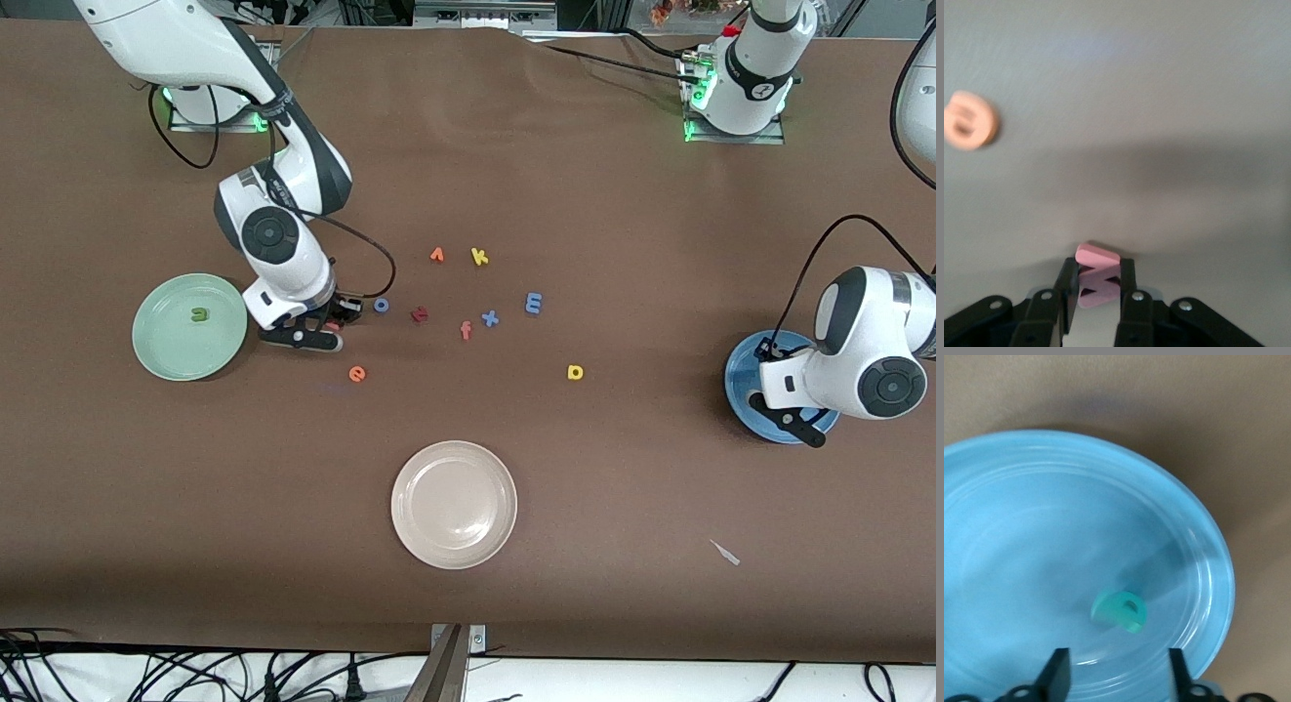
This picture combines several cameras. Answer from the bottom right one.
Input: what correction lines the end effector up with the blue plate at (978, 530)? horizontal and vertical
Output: 7.1 cm left; 7.2 cm up.
